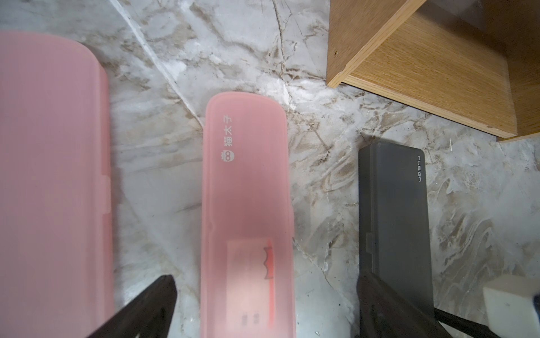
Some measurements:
The sideways correction needed to align the end effector with the black case at column 394, row 221 is 0.126m right.
From the fingertips, the distance to the pink case at column 248, row 223 comes to 0.062m.
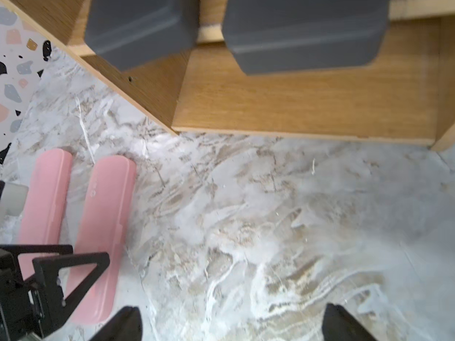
The sideways correction needed to align the end effector with the translucent pink pencil case at column 110, row 189 is 0.182m left.
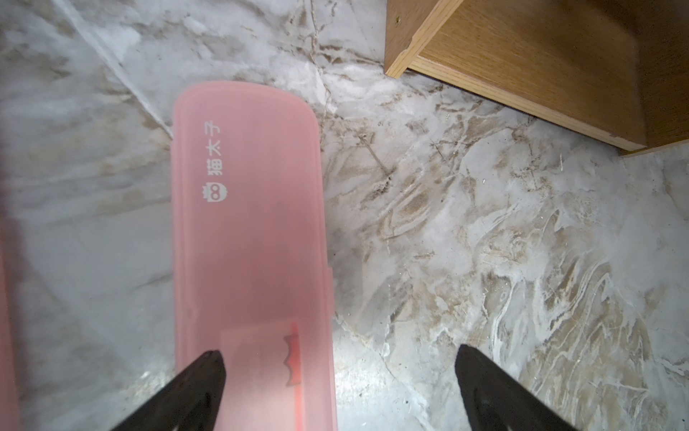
The sideways correction needed to align the end effector with the pink case at column 254, row 309 is 0.043m left.
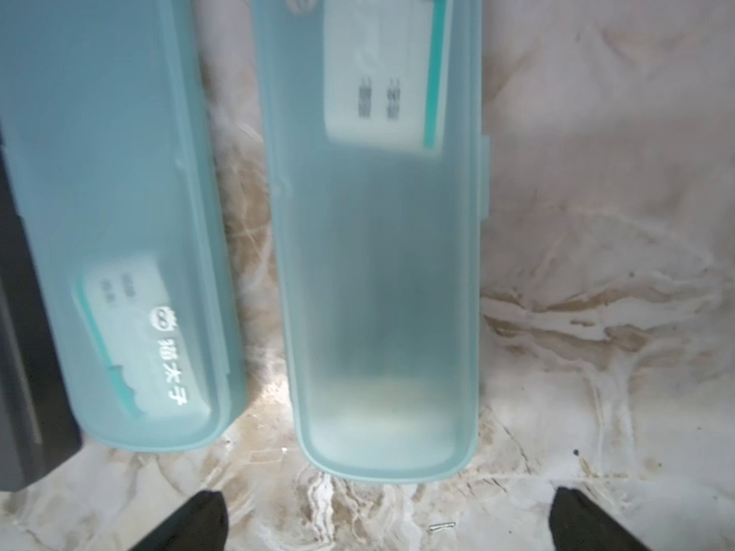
The sideways correction needed to align the end effector with the floor teal case at column 92, row 66 is 0.106m left.
